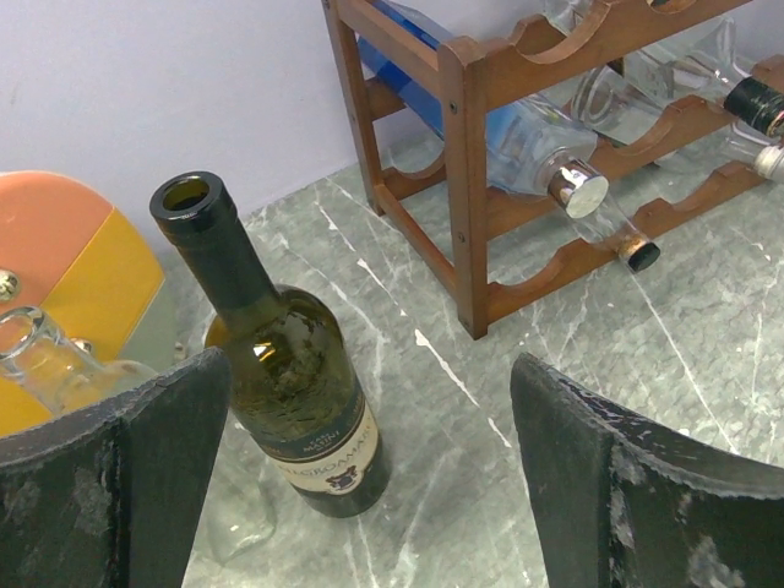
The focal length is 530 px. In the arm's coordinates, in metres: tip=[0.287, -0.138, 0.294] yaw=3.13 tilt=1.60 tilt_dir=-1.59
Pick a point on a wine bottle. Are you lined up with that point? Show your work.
Wine bottle: at (299, 407)
Going straight down, the gripper lands: below the image
Gap right in the image ~ -0.057 m
Gap up in the image ~ 0.049 m
Image right, in the arm's axes = (cos(yaw), sin(yaw)) = (cos(3.13), sin(3.13)) = (-1.000, 0.012)
Image up, in the arm's axes = (-sin(yaw), cos(yaw)) = (-0.012, -1.000)
Move = gap right * image right + gap up * image up = -0.057 * (-1.000, 0.012) + 0.049 * (-0.012, -1.000) = (0.056, -0.050) m
Target = tip + move = (0.287, -0.138) + (0.056, -0.050) = (0.343, -0.188) m
Length of the move = sqrt(0.056**2 + (-0.050)**2) = 0.075 m
Lined up (within 0.02 m)? 0.075 >= 0.02, so no
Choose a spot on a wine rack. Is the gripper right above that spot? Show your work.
Wine rack: at (477, 74)
Going straight down, the gripper lands: below the image
Gap right in the image ~ 0.050 m
Gap up in the image ~ 0.205 m
Image right, in the arm's axes = (cos(yaw), sin(yaw)) = (cos(3.13), sin(3.13)) = (-1.000, 0.012)
Image up, in the arm's axes = (-sin(yaw), cos(yaw)) = (-0.012, -1.000)
Move = gap right * image right + gap up * image up = 0.050 * (-1.000, 0.012) + 0.205 * (-0.012, -1.000) = (-0.052, -0.204) m
Target = tip + move = (0.287, -0.138) + (-0.052, -0.204) = (0.235, -0.342) m
Length of the move = sqrt((-0.052)**2 + (-0.204)**2) = 0.211 m
Lined up (within 0.02 m)? 0.211 >= 0.02, so no
